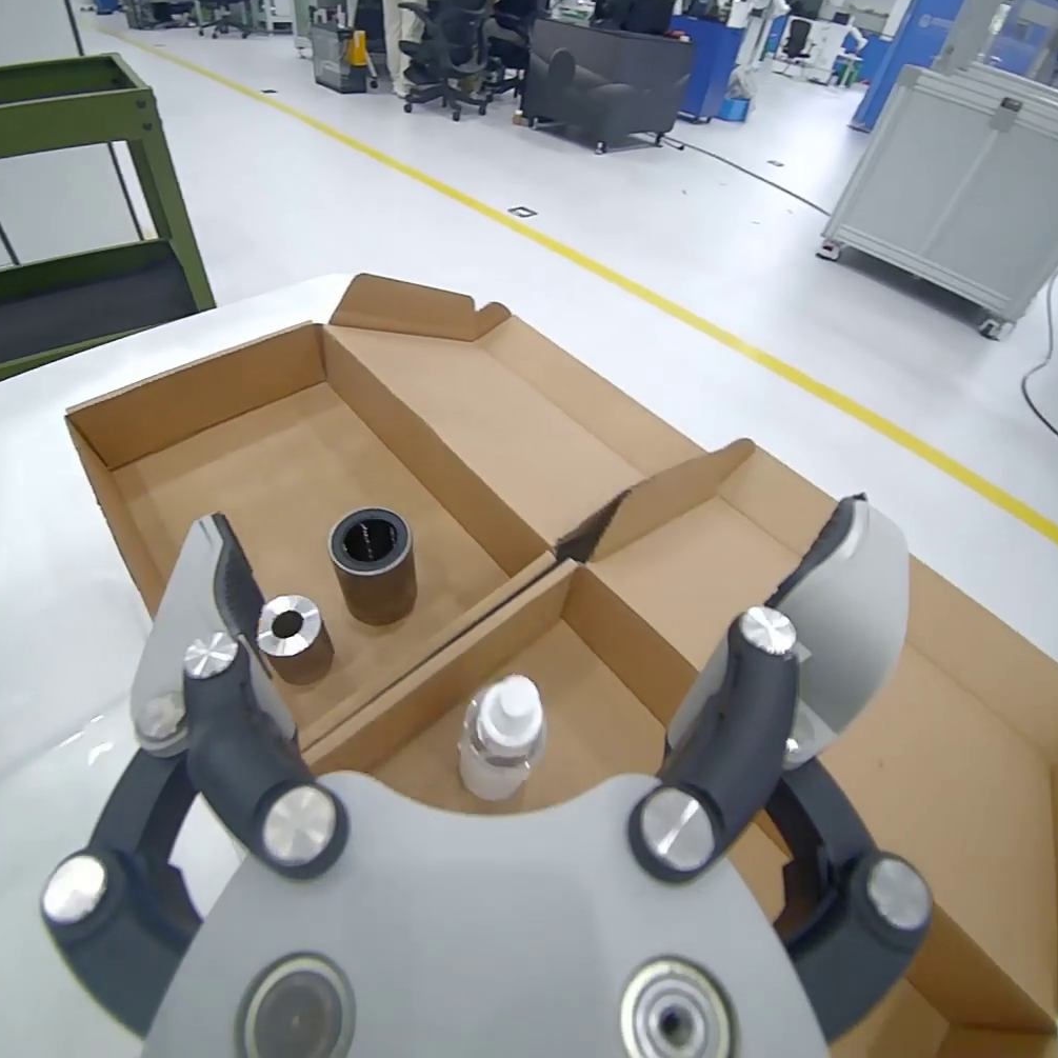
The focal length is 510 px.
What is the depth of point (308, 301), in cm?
59.7
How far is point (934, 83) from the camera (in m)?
1.899
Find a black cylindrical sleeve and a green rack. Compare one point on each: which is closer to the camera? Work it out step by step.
Black cylindrical sleeve: pixel (370, 572), depth: about 30.4 cm
Green rack: pixel (13, 126), depth: about 52.2 cm
Compare the depths: 30.4 < 52.2
Closer: black cylindrical sleeve
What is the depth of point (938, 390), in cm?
178.2
